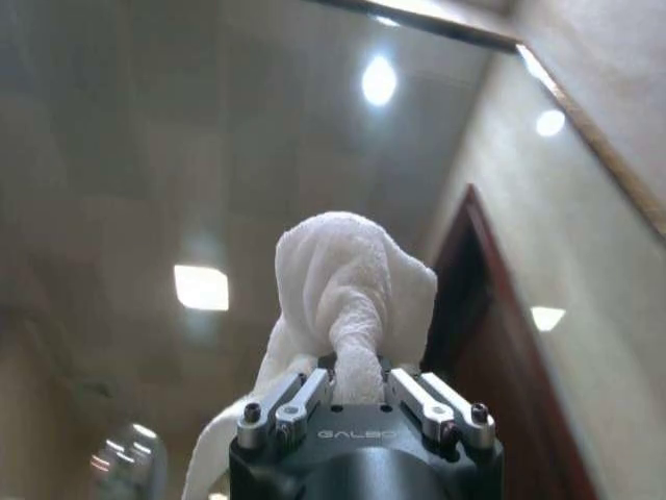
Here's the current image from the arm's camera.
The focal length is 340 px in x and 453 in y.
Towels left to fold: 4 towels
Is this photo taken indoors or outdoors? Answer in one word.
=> Indoors
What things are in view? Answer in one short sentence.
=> A gripper holding a cloth, a ceiling with lights, a wall and a doorway are in view.
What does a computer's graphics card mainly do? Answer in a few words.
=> Renders images for display
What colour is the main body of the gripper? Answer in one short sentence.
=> The main body of the gripper is black.
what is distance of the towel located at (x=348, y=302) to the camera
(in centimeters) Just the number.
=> 18.9
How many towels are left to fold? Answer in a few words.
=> 4 towels
